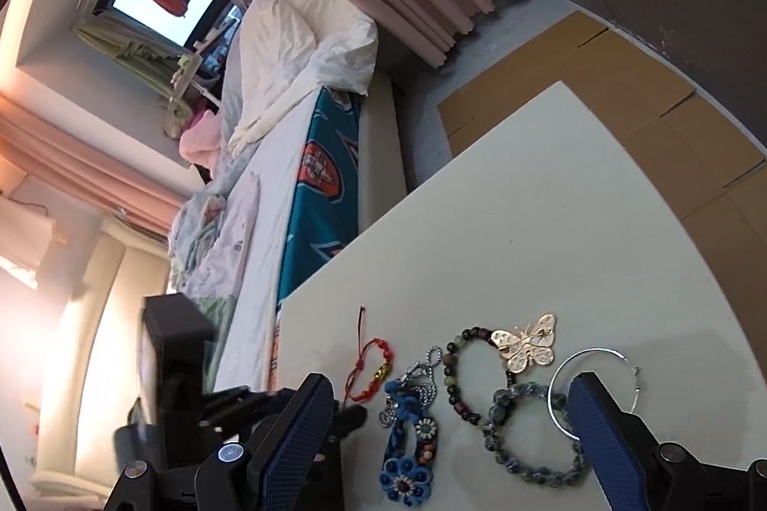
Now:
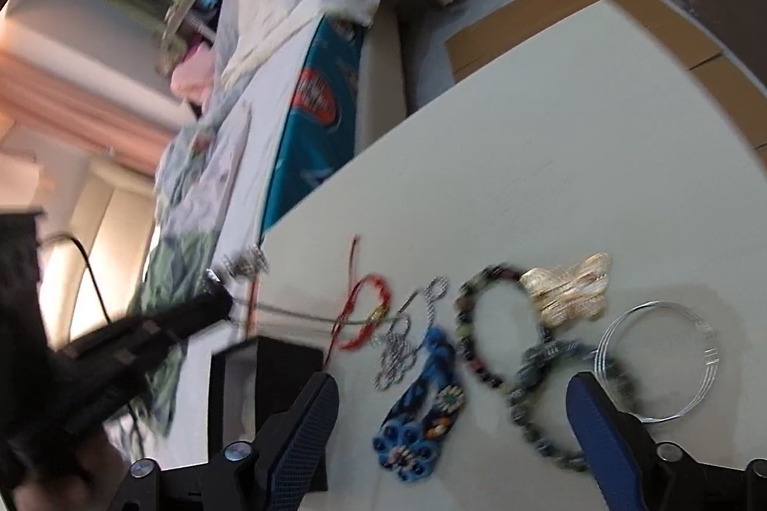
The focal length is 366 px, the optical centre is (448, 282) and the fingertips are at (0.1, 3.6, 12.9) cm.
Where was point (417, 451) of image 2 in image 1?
[415, 476]
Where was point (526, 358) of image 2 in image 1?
[495, 399]
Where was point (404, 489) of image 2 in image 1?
out of view
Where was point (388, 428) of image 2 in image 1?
[389, 464]
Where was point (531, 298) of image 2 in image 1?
[499, 351]
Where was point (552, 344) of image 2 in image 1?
[514, 386]
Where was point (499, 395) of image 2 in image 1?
[477, 429]
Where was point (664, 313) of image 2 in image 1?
[599, 358]
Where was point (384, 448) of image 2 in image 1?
[389, 481]
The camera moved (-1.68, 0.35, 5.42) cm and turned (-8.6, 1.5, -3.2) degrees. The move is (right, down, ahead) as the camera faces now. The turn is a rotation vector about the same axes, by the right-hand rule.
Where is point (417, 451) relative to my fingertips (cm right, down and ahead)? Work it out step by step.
Same point in image 1: (415, 476)
Lens distortion: too large to triangulate
Depth ≈ 18.6 cm
Right of the camera ≈ -1.7 cm
Down from the camera ≈ 9.3 cm
From the fingertips = (right, down, depth) - fingertips = (-1.7, 9.3, 18.6) - (0.1, 3.6, 12.9) = (-1.8, 5.7, 5.7) cm
Would the fingertips close on that exact spot? no
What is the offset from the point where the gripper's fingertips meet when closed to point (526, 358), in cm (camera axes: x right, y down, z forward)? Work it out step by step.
Same point in image 1: (495, 399)
Lens distortion: small
Corrected for the turn = (495, 399) rotated by (8.6, -1.5, 3.2) degrees = (479, 343)
Shift in x = 479 - 526 = -47 px
Pixels from centre = 479 - 448 = 31 px
Depth = (focal length × move right - pixels from centre × move ahead) / shift = (366 × (-1.68) - 31 × 5.42) / (-47) = (-614.88 - 168.02) / (-47) = -782.9 / (-47) = 16.7 cm
Right of the camera ≈ 3.7 cm
Down from the camera ≈ 3.6 cm
From the fingertips = (right, down, depth) - fingertips = (3.7, 3.6, 16.7) - (0.1, 3.6, 12.9) = (3.6, 0.0, 3.8) cm
Would the fingertips close on that exact spot? no
